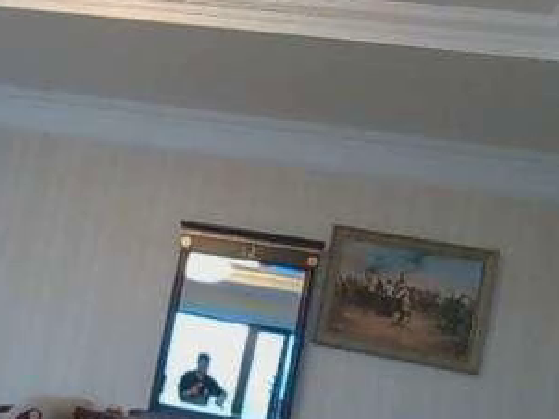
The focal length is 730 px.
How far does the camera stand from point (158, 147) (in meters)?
3.909

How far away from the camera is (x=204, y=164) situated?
12.702 ft

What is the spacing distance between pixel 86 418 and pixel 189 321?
75.6 cm

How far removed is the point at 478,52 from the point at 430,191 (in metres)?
0.985

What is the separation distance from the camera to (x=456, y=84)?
3.207 m

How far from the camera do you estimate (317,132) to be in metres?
3.881

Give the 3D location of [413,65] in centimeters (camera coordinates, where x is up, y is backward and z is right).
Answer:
(56.6, -310.0, 52.7)

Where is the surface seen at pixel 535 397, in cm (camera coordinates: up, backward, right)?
(-88.3, -348.2, 118.9)

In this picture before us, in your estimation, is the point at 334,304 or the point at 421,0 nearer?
the point at 421,0

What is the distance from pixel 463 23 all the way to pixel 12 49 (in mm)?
2067

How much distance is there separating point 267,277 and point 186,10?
53.04 inches

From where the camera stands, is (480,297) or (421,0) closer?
(421,0)

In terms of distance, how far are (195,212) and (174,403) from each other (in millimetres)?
989

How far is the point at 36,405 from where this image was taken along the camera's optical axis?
2.883 metres

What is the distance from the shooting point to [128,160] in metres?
3.900

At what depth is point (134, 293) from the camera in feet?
12.158

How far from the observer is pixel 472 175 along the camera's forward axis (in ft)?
12.402

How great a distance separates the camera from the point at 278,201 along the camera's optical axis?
12.461 ft

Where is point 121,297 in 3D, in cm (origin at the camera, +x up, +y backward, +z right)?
(-45.5, -370.4, -82.2)

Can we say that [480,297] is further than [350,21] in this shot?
Yes

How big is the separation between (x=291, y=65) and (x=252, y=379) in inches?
58.23
